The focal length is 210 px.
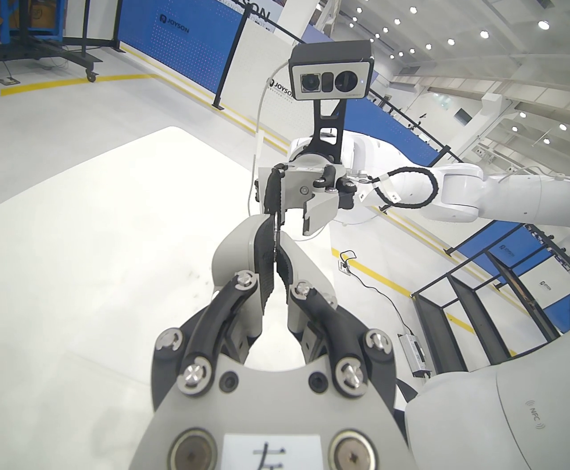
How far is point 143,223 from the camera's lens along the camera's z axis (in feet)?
1.190

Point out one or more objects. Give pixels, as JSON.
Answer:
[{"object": "thin metal key", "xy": [275, 236]}]

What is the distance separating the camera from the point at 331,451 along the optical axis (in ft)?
0.158

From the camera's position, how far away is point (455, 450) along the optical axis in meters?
0.301

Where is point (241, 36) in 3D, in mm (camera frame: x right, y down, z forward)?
(-397, -2231, 2268)

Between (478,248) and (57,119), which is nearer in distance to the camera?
(57,119)

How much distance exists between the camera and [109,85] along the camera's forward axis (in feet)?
6.028

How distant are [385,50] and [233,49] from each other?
467.3 centimetres

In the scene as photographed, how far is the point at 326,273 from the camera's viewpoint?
0.554 meters

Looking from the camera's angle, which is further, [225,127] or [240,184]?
[225,127]

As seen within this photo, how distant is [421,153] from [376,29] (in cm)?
430.0

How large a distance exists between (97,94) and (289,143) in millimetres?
2119

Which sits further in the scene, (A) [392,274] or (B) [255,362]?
(A) [392,274]

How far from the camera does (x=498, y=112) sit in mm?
2995

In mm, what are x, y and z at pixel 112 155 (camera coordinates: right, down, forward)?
(-339, -165, 422)

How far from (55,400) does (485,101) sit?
5237 millimetres

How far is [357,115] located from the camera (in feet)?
8.421

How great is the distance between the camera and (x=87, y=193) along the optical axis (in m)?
0.340
